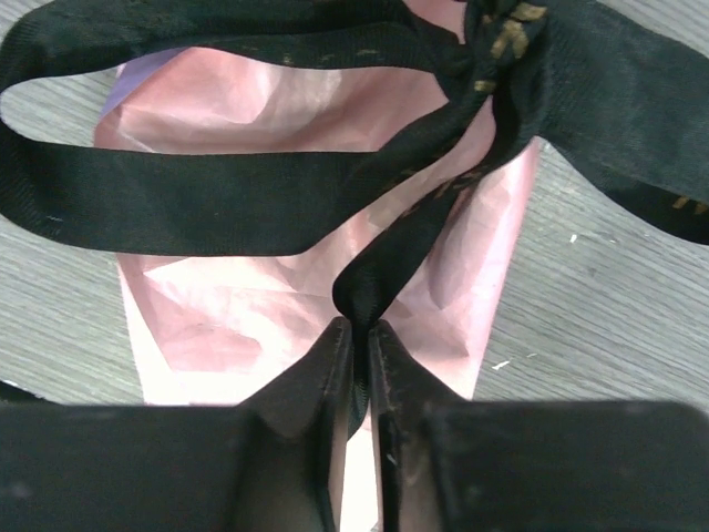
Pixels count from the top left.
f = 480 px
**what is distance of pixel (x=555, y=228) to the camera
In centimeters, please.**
16.6 centimeters

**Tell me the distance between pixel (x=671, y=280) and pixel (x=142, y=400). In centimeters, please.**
22.2 centimeters

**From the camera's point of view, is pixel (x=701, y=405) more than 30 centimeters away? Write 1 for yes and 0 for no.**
0

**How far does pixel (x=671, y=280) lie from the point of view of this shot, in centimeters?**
16.9 centimeters

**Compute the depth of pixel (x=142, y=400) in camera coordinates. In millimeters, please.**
215 millimeters

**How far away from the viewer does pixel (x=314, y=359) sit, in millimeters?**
107 millimeters

